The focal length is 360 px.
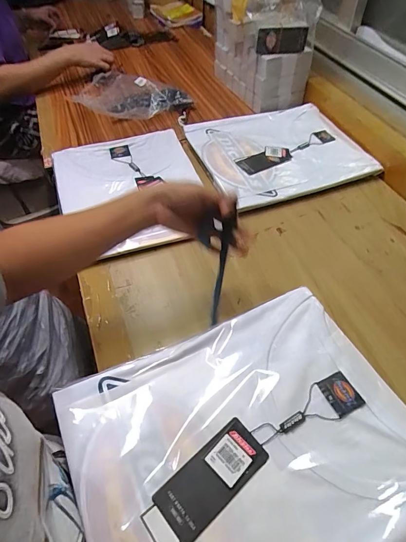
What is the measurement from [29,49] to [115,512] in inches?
60.21

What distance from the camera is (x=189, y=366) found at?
0.402 m

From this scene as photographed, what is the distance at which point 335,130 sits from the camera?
0.810 meters

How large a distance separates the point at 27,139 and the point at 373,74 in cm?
98.4

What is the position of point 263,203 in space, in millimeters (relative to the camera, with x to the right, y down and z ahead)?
(112, -125, 657)

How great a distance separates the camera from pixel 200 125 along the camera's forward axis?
80.5cm

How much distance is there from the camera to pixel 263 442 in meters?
0.358

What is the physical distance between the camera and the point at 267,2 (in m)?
0.755

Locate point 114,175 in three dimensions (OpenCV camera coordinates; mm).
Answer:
(-177, -191, 710)

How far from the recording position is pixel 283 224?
636 millimetres

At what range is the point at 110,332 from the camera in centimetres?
50.1

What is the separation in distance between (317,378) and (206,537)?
18.5cm

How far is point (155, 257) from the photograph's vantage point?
0.584m

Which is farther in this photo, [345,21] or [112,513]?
[345,21]

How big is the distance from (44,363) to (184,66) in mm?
906

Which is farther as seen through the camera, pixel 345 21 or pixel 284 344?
pixel 345 21

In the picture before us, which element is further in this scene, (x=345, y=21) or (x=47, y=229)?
(x=345, y=21)

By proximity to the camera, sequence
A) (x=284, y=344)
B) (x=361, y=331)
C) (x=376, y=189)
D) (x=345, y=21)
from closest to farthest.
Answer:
(x=284, y=344)
(x=361, y=331)
(x=376, y=189)
(x=345, y=21)

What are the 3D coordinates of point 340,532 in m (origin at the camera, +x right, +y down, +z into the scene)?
(0.118, 0.225, 0.306)

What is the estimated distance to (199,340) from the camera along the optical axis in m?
0.422

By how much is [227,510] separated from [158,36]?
5.045 ft

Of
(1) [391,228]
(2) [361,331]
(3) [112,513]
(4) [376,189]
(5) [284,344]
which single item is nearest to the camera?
(3) [112,513]

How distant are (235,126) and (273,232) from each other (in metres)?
0.307
